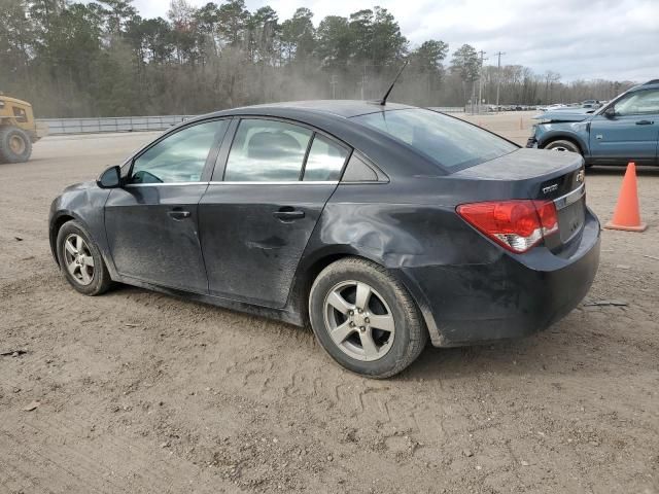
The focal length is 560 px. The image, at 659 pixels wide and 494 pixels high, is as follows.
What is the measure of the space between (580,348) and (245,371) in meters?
2.11

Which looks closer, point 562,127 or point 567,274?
point 567,274

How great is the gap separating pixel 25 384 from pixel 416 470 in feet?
7.81

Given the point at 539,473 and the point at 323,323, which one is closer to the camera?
the point at 539,473

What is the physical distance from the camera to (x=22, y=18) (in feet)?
193

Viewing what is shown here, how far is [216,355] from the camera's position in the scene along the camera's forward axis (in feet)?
11.9

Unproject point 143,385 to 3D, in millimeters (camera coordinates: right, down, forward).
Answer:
(-1097, 817, 3287)

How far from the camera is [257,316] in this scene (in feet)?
12.9

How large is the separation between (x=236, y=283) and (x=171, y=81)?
255 ft

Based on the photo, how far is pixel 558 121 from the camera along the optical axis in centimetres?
1100

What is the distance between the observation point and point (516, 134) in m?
24.8

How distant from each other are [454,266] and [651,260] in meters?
3.46

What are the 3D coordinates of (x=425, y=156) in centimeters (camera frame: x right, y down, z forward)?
(54, -50, 312)

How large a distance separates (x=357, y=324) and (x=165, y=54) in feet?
262

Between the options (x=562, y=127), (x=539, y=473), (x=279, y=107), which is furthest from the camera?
(x=562, y=127)

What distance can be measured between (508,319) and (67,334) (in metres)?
3.04

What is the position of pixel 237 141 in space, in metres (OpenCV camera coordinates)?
(-0.61, -0.70, 3.70)

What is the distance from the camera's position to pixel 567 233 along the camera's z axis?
3.12 meters

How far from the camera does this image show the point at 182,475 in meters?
2.49

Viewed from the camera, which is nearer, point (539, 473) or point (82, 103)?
point (539, 473)

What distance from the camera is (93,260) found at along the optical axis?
15.1ft

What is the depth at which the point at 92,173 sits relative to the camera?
14289mm

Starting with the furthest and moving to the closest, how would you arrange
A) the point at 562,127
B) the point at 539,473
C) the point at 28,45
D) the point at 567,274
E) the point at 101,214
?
1. the point at 28,45
2. the point at 562,127
3. the point at 101,214
4. the point at 567,274
5. the point at 539,473
